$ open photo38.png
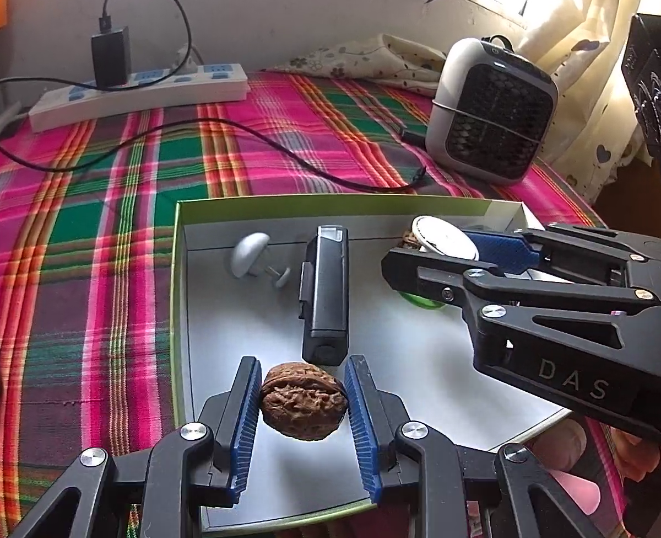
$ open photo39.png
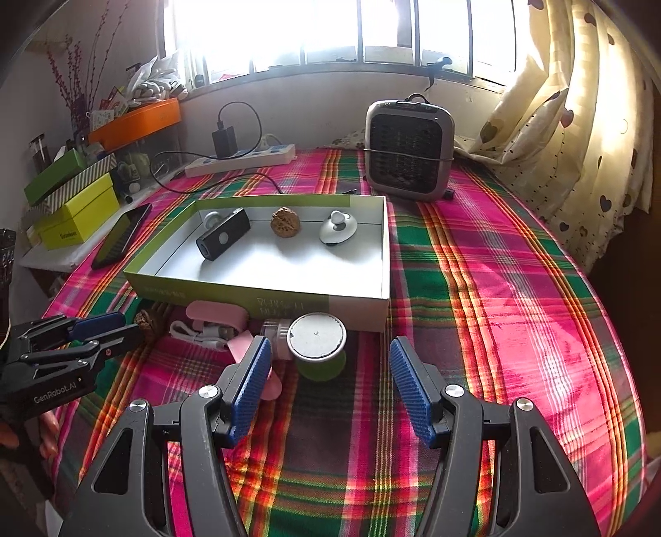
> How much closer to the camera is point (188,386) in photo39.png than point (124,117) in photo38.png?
13.1 centimeters
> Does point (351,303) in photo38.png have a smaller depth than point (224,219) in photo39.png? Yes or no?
Yes
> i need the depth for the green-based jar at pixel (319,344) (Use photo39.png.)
13.7 centimeters
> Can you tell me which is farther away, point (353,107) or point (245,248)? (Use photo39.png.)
Point (353,107)
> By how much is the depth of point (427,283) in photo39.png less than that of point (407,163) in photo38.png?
9.0 centimeters
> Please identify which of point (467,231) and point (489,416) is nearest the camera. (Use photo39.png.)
Point (489,416)
